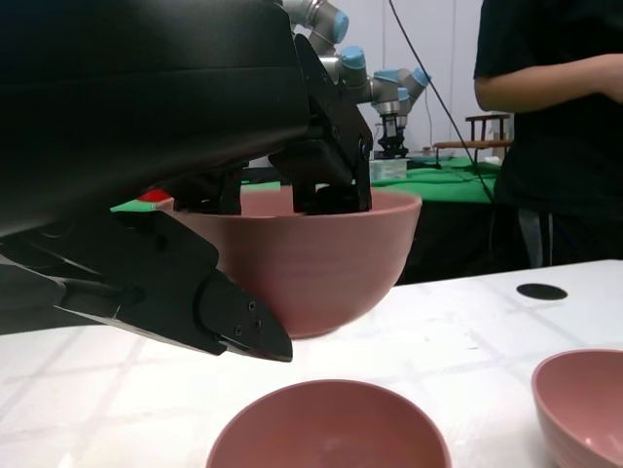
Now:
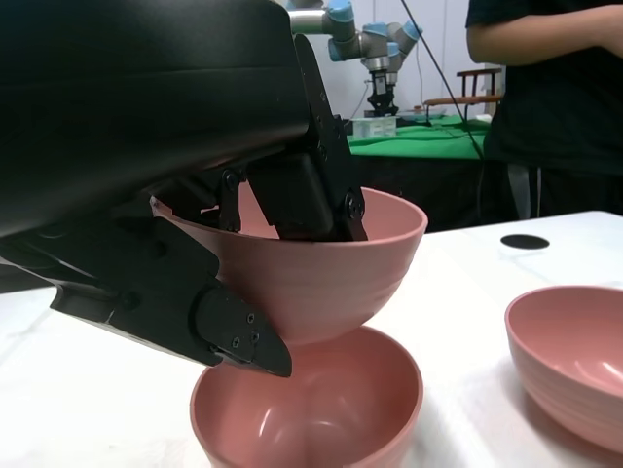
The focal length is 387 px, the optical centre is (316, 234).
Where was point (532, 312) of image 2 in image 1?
[558, 375]
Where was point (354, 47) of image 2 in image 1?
[366, 92]
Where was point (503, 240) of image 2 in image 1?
[519, 289]
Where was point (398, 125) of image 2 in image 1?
[409, 167]
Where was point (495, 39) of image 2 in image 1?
[503, 88]
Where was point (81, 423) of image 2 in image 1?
out of view
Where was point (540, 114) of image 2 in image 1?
[551, 161]
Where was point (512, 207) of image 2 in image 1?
[524, 253]
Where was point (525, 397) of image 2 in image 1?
[553, 466]
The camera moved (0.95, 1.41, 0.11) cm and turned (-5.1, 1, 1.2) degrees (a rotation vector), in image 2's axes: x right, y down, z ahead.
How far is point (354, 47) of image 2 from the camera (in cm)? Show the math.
Match in image 1: (366, 92)
Lens distortion: small
With the camera's turn undone = (366, 92) rotated by (5.1, -1, -1.2) degrees = (357, 51)
Parallax in y = 51 - 47 = 4 px, too small to triangulate
Estimated depth ≈ 121.3 cm
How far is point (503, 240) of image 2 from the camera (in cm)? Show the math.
Match in image 1: (519, 289)
Lens distortion: small
With the camera's turn undone = (519, 289) rotated by (5.1, -1, -1.2) degrees = (510, 250)
Parallax in y = 250 - 240 = 10 px
Pixels from centre = 250 - 234 = 16 px
Depth = (focal length * move down - pixels from centre * move ahead) / parallax = (387 * 1.41 - 16 * 0.11) / 10 = (545.67 - 1.76) / 10 = 543.91 / 10 = 54.4 cm
